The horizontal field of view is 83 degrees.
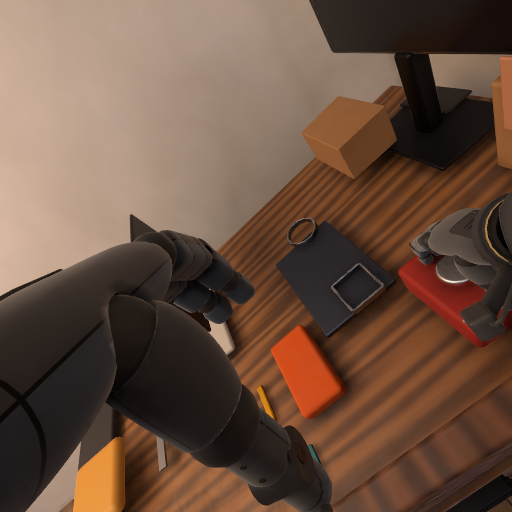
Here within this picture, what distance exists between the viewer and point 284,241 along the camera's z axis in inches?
28.69

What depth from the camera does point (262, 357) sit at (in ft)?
1.93

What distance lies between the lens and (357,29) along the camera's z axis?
0.54 m

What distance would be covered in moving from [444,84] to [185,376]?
122.9cm

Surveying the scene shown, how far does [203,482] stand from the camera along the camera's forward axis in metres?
0.52

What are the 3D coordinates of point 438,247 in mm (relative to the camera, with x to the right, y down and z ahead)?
(195, -9, 308)

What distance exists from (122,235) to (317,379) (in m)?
0.84

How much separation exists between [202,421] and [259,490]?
0.04 m

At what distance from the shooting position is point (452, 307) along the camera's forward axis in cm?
35.9

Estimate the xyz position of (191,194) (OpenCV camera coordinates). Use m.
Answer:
(-0.228, -0.218, 1.023)

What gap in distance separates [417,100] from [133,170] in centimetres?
78.4

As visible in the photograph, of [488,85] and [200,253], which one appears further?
[488,85]

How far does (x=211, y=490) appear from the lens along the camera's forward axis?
508mm

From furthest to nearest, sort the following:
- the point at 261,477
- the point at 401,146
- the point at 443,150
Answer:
the point at 401,146 → the point at 443,150 → the point at 261,477

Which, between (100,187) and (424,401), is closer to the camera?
(424,401)

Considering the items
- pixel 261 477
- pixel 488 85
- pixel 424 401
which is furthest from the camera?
pixel 488 85

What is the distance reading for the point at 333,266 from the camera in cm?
55.9

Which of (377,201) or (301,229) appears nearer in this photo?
(377,201)

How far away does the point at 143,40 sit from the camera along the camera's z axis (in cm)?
75.1

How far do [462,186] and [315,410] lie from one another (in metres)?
0.46

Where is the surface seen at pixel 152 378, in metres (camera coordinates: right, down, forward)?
(-0.023, 0.028, 0.065)

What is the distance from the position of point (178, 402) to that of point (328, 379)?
1.441ft

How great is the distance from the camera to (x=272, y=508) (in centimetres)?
43.6
